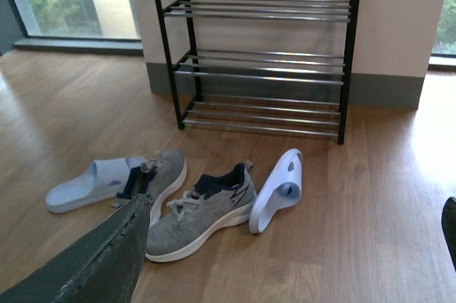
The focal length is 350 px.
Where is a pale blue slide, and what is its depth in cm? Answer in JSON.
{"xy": [279, 193], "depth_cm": 78.7}
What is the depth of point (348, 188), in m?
0.861
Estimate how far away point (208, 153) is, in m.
1.005
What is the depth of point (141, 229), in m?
0.092
